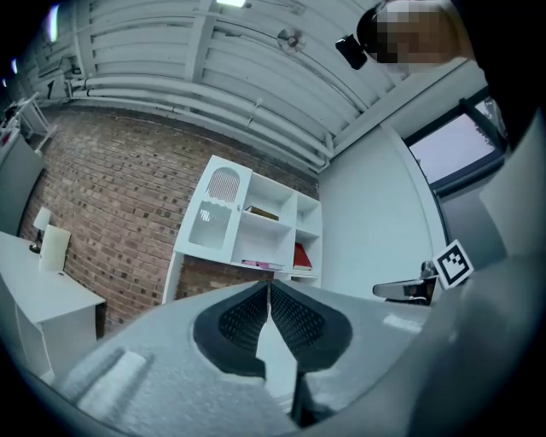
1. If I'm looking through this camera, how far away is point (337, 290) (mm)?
I'd say 1061 millimeters.
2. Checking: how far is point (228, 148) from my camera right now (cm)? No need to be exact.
Maybe 125 centimeters.
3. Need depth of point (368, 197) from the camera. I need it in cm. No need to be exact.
The depth is 105 centimeters.
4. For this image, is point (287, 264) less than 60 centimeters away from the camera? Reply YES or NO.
NO.
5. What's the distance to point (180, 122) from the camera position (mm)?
The camera is 1065 millimeters from point (180, 122).
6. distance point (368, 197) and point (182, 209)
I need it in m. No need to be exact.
Roughly 1.62 meters in a straight line.
